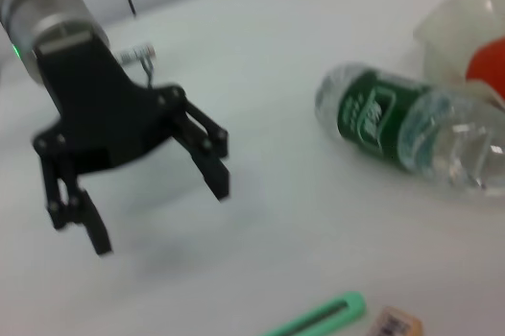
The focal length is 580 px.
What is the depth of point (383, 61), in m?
0.547
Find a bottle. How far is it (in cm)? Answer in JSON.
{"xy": [444, 135], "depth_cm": 37.1}
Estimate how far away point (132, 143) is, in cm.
31.0
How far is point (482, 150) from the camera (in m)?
0.364
